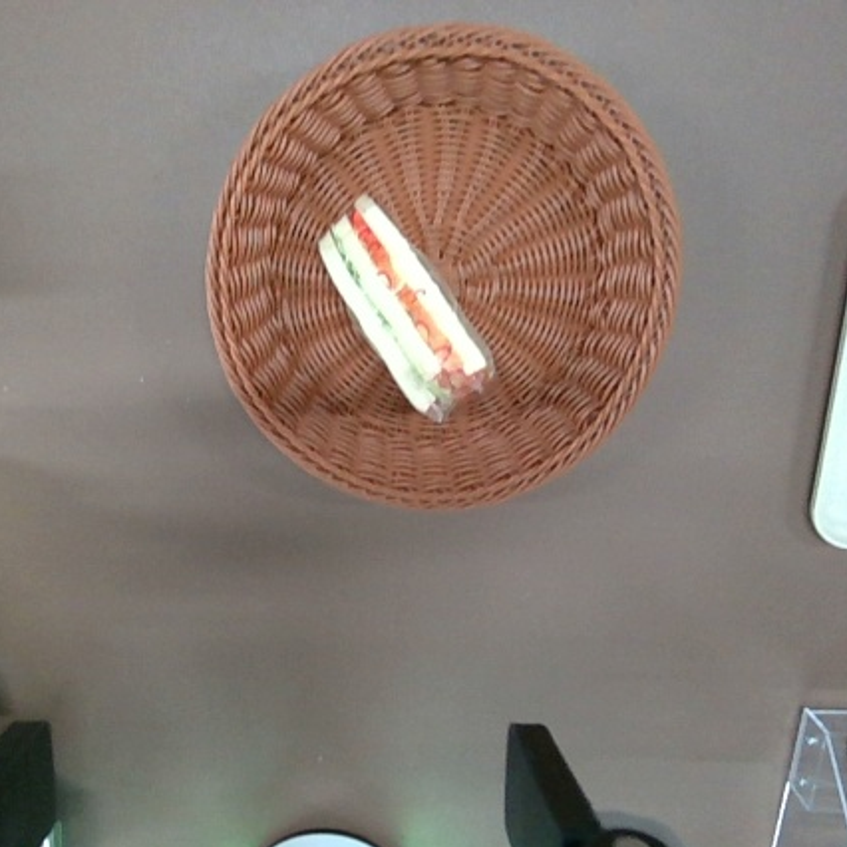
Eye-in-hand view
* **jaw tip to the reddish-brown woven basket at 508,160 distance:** 44 centimeters.
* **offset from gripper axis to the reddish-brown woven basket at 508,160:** 12 centimeters right, then 20 centimeters up.
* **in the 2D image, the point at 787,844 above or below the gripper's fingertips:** Below.
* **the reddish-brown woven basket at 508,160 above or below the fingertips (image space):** Above.
